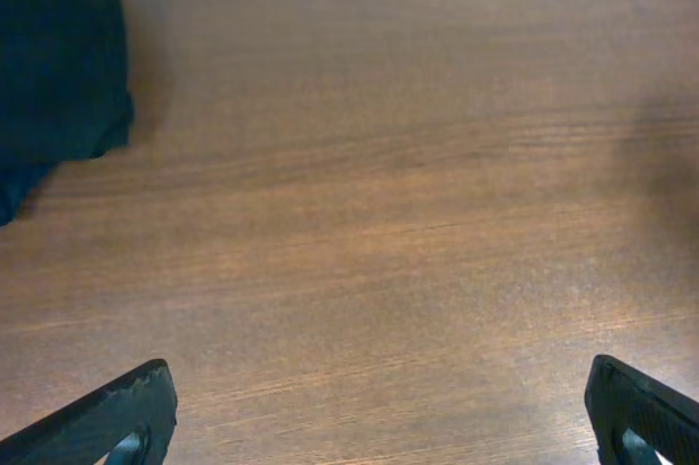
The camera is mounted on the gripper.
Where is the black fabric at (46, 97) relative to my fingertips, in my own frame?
left by 11.0 inches; up by 0.7 inches; forward by 11.4 inches
